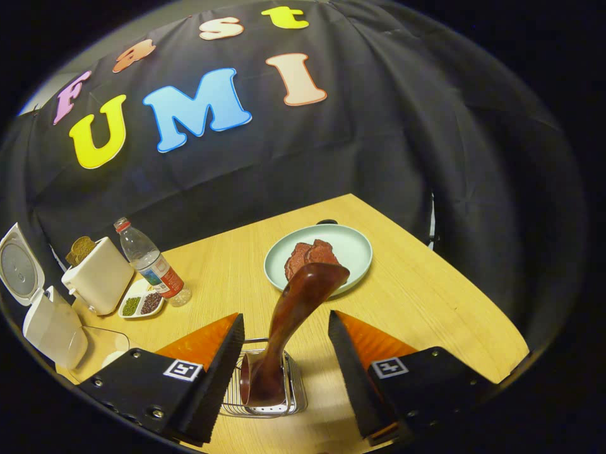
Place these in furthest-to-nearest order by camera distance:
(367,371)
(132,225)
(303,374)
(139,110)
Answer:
(132,225)
(139,110)
(303,374)
(367,371)

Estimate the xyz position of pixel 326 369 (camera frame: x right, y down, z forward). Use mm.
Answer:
(33, 194, 188)

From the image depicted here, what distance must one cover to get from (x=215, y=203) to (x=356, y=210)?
48.7 centimetres

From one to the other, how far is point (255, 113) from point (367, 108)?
0.405 metres

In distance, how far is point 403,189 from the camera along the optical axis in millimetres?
694

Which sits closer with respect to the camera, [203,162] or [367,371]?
[367,371]

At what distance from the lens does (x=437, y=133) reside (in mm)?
465

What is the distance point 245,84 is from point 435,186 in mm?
762

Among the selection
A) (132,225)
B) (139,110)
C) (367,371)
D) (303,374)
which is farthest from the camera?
(132,225)

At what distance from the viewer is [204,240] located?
0.595 metres

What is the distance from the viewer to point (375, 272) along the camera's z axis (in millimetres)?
325

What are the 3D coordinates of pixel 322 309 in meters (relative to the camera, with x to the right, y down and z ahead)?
(0.031, 0.141, 0.281)

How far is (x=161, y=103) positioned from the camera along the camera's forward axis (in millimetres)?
472

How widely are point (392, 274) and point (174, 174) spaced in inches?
29.42

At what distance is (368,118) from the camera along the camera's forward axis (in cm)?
61.7

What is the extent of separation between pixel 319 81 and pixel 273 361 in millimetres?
850

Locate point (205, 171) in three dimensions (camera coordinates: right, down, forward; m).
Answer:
(-0.339, -0.224, 0.632)

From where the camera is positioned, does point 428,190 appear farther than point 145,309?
Yes

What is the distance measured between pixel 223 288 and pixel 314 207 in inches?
15.34

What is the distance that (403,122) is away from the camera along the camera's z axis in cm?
56.9

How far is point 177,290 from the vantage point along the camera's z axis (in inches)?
13.20

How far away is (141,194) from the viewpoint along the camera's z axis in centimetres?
59.6
